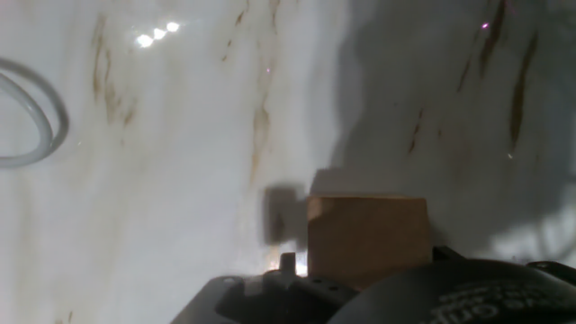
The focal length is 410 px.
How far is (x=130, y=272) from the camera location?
26.2 centimetres

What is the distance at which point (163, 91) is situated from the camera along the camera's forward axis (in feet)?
0.87

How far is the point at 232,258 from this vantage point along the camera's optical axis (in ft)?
0.85

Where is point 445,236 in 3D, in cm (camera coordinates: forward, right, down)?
(25.3, 9.4, 4.5)

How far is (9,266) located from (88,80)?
5.19 inches

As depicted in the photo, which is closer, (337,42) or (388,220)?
(388,220)

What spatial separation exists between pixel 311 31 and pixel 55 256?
220 millimetres

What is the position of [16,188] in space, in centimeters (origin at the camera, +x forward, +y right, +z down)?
(26.6, -18.1, 1.6)

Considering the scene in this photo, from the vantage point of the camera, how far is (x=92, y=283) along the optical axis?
26.3 cm

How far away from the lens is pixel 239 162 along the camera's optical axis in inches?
10.26

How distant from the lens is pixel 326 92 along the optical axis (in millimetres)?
259

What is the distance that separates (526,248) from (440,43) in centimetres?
13.7

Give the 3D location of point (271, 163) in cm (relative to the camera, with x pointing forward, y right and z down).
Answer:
(26.0, -1.4, 0.0)

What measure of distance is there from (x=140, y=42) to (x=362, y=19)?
0.471 feet

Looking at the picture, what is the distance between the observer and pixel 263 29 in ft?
0.86

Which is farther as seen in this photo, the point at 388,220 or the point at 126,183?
the point at 126,183

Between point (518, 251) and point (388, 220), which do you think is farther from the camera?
point (518, 251)

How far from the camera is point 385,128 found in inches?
10.12

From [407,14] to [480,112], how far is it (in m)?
0.08

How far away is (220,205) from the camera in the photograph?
26.0cm

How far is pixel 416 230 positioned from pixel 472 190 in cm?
8.0
